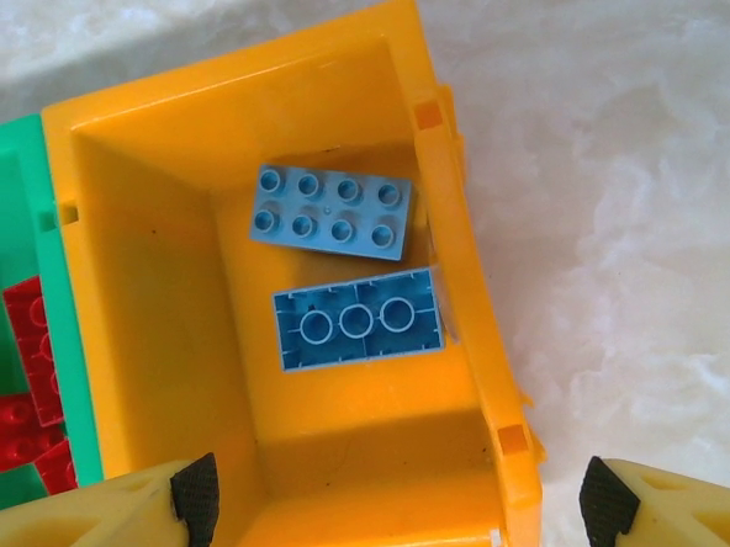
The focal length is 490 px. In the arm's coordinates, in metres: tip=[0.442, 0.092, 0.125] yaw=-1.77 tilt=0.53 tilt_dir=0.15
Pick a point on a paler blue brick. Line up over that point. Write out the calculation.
Paler blue brick: at (331, 213)
Where the gripper would land: (448, 397)
Error right in the picture ≈ -0.043 m
Error up in the picture ≈ 0.074 m
Picture right, in the arm's axes = (cos(yaw), sin(yaw)) = (cos(-1.77), sin(-1.77)) = (-0.198, -0.980)
Picture up, in the arm's axes = (-sin(yaw), cos(yaw)) = (0.980, -0.198)
Move = error right × picture right + error up × picture up = -0.043 × (-0.198, -0.980) + 0.074 × (0.980, -0.198) = (0.081, 0.027) m
Target = tip + move = (0.442, 0.092) + (0.081, 0.027) = (0.523, 0.119) m
Distance to move = √(0.081² + 0.027²) = 0.085 m
Lined up before moving (within 0.02 m)? 0.085 ≥ 0.02, so no
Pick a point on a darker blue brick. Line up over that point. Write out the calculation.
Darker blue brick: at (359, 320)
Where the gripper would land: (448, 397)
Error right in the picture ≈ -0.032 m
Error up in the picture ≈ 0.032 m
Picture right, in the arm's axes = (cos(yaw), sin(yaw)) = (cos(-1.77), sin(-1.77)) = (-0.198, -0.980)
Picture up, in the arm's axes = (-sin(yaw), cos(yaw)) = (0.980, -0.198)
Move = error right × picture right + error up × picture up = -0.032 × (-0.198, -0.980) + 0.032 × (0.980, -0.198) = (0.038, 0.025) m
Target = tip + move = (0.442, 0.092) + (0.038, 0.025) = (0.480, 0.117) m
Distance to move = √(0.038² + 0.025²) = 0.045 m
Lined up before moving (within 0.02 m)? 0.045 ≥ 0.02, so no
